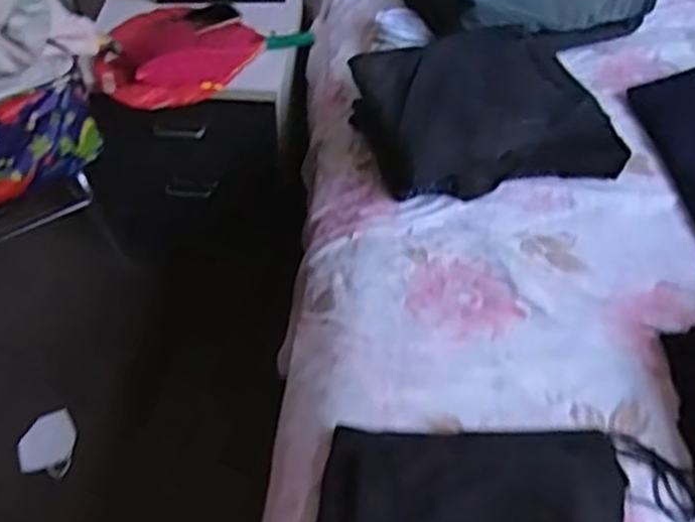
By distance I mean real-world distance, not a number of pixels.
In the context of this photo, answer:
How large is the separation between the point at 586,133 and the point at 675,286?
26.7 cm

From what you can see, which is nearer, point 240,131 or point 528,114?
point 528,114

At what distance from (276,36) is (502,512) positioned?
3.199 ft

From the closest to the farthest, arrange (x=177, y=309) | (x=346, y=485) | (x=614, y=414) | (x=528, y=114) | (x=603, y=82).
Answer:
(x=346, y=485) → (x=614, y=414) → (x=528, y=114) → (x=603, y=82) → (x=177, y=309)

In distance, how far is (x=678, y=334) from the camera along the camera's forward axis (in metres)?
1.086

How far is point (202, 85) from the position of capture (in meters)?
1.349

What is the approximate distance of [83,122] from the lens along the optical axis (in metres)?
1.303

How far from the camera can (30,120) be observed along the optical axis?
116.3cm

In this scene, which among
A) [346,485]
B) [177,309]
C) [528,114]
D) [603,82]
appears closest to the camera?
[346,485]

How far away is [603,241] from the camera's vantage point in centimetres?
120.5

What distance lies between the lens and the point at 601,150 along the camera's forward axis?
1.246 m

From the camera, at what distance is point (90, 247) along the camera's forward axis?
156.8 centimetres

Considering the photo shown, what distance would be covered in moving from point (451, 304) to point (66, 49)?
2.472ft

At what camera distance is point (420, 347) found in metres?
1.053

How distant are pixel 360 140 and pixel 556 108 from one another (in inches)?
12.35

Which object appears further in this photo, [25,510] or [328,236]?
[25,510]

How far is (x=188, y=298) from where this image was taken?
1675mm

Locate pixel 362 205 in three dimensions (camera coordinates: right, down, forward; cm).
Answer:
(1.8, -9.0, 124.6)

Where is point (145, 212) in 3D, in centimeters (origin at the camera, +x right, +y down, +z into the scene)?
(-44.5, -10.7, 158.6)

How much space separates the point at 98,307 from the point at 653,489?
1155 mm

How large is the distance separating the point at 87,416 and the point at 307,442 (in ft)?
2.878

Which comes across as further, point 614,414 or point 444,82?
point 444,82

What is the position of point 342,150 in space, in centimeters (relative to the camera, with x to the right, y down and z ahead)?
(-1.4, -19.3, 133.5)
